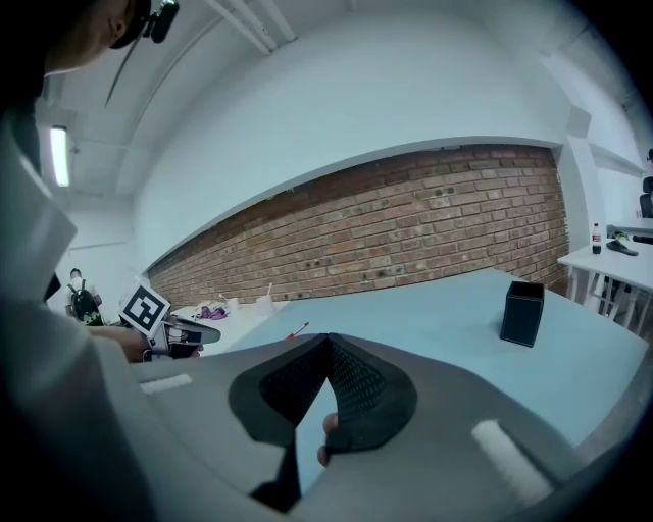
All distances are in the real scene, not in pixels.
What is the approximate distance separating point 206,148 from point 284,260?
1139 mm

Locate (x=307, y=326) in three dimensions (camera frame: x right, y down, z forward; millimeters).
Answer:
(-80, 264, 573)

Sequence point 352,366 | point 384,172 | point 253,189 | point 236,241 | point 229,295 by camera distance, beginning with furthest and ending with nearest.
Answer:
point 229,295 > point 236,241 > point 253,189 > point 384,172 > point 352,366

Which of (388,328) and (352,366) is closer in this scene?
(352,366)

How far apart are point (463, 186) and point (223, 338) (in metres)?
1.371

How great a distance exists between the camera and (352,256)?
2.678ft

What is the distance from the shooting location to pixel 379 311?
22.31 inches

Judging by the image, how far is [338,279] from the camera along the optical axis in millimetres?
857

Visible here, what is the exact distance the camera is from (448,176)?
24.12 inches

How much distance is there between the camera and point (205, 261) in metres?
1.216

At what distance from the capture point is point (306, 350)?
81 mm

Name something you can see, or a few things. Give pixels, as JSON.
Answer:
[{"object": "marker", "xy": [298, 331]}]

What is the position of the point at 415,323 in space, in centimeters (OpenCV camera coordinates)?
(26.8, 19.7, 41.7)

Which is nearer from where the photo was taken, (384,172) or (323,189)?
(384,172)

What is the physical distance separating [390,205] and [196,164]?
1.530 metres

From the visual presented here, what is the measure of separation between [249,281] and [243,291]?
11.5 centimetres

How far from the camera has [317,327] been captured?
55.2 centimetres

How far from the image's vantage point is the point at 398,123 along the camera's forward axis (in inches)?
21.03
